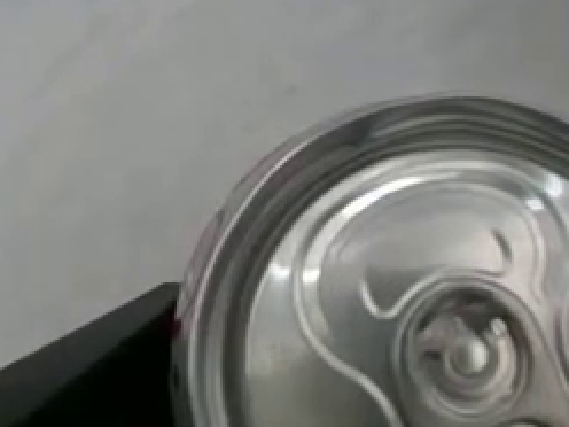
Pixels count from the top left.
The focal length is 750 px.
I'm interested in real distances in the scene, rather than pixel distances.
Distance from the spot at pixel (237, 276) to the spot at pixel (469, 361)? Use a full sentence.

Taking depth into account, the spot at pixel (469, 361) and the spot at pixel (237, 276) are 1 inch apart.

What's the range from the camera to the spot at pixel (237, 276)? Use a full sentence.

The z-distance from the camera to the spot at pixel (237, 276) is 4 inches.

How far is the spot at pixel (473, 283) from where the picture was taken? Use a full sentence.

Relative to the camera, the spot at pixel (473, 283) sits at a depth of 3 inches.

What distance is the spot at pixel (469, 361) from the camera at? Use a full sentence.

The spot at pixel (469, 361) is at a depth of 3 inches.

At what distance from the camera does the spot at pixel (253, 269) appear? Use a full sentence.

The distance between the lens and the spot at pixel (253, 269) is 4 inches.

Need depth of the spot at pixel (308, 70) from the camera. Use a full sentence.

The depth at the spot at pixel (308, 70) is 8 inches.

Estimate how far from the lens the spot at pixel (526, 292) is. Use a full sentence.

The z-distance from the camera to the spot at pixel (526, 292) is 3 inches.

What distance is the spot at pixel (443, 249) from the camera at? Use a full sentence.

The z-distance from the camera to the spot at pixel (443, 249) is 4 inches.

